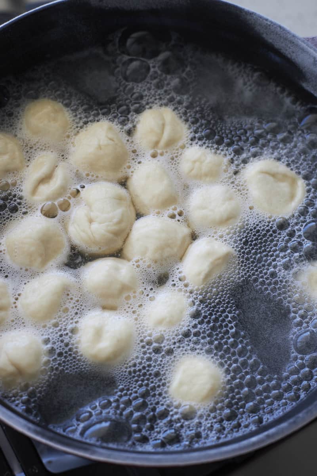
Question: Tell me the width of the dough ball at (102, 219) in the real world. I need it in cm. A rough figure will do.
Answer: 4

